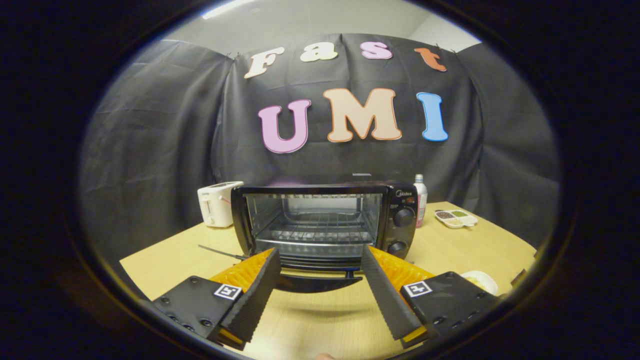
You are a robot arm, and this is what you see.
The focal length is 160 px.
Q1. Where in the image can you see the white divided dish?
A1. column 455, row 217

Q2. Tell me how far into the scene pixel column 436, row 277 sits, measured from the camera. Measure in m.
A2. 0.065m

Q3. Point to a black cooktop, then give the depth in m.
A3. I can't answer that: there isn't a black cooktop in the photo.

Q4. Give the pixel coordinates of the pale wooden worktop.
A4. column 450, row 245

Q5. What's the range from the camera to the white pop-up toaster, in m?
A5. 0.476m

